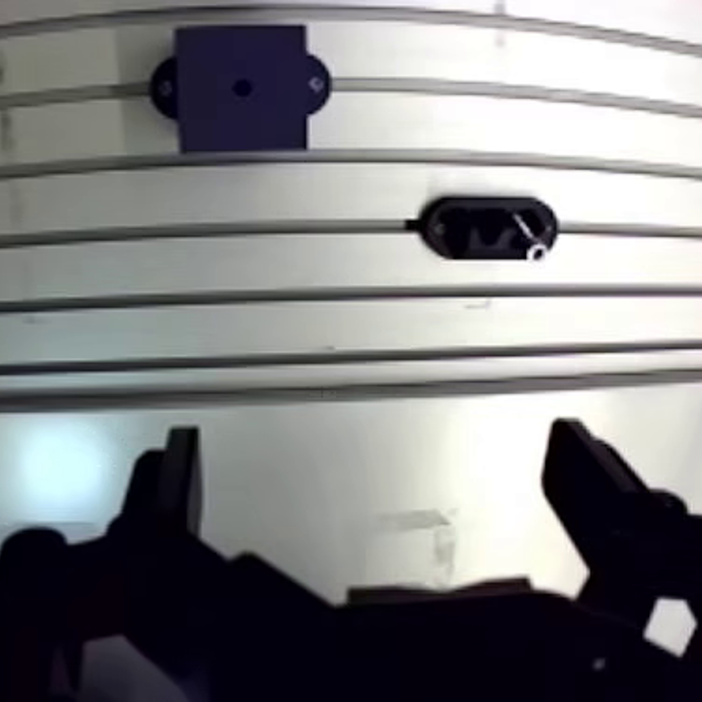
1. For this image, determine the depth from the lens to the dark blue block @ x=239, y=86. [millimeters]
388 mm.
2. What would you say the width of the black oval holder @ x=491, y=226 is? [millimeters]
Looks like 46 mm.
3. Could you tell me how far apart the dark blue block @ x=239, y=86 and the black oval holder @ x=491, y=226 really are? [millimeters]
It's about 208 mm.
